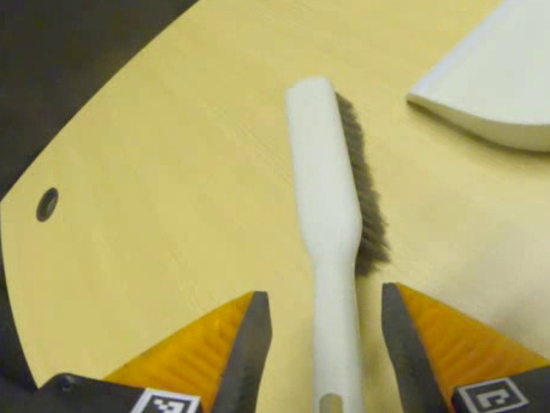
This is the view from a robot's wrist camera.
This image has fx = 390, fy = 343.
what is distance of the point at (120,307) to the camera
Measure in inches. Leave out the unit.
12
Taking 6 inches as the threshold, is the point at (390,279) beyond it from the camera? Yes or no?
yes
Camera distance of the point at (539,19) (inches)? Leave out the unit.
9
